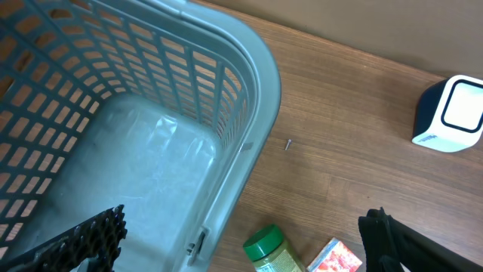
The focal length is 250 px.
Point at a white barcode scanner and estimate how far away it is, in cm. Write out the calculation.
Location: (448, 122)
Edge pixels: (445, 151), (455, 75)
Size in the image = sqrt((455 - 445)^2 + (151 - 75)^2) = 77 px
Real size ≈ 14.2 cm
Depth = focal length * real size / size in the image = 250 * 14.2 / 77 = 46.1 cm
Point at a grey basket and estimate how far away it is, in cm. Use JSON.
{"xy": [167, 52], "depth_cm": 26.9}
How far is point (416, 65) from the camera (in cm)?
52.3
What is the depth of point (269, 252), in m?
0.360
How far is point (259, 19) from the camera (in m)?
0.524
